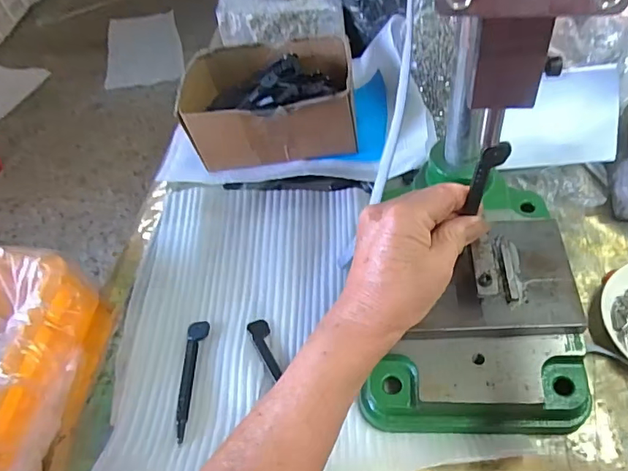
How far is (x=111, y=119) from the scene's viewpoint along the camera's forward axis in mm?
1424

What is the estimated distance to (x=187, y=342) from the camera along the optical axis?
403 millimetres

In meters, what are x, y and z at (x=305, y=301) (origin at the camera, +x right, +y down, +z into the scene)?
(-0.005, 0.057, 0.414)

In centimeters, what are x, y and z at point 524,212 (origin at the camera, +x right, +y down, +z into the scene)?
(18.7, -2.0, 41.0)

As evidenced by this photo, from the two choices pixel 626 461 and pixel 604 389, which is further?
pixel 604 389

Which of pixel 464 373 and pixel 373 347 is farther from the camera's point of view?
pixel 464 373

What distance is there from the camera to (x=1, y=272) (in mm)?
441

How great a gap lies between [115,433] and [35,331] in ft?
0.34

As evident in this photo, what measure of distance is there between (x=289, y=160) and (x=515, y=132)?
0.734 ft

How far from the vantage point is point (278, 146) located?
0.49 m

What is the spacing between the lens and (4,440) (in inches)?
14.52

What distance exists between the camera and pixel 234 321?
410 millimetres

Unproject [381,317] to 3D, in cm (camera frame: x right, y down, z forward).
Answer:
(4.0, 4.8, 27.2)

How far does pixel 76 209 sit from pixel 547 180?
44.90 inches

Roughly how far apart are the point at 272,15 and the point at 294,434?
46.4 cm

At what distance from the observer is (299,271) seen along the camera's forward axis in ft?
1.43

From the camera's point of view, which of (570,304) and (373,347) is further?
(570,304)

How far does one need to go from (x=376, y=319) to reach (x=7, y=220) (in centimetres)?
123.5

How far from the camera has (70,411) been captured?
39.2cm

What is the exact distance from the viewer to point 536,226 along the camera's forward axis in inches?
14.35

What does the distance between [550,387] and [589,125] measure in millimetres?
253

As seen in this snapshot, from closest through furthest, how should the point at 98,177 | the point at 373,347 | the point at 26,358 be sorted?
the point at 373,347
the point at 26,358
the point at 98,177

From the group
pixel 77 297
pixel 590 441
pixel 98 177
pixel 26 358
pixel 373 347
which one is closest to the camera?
pixel 373 347
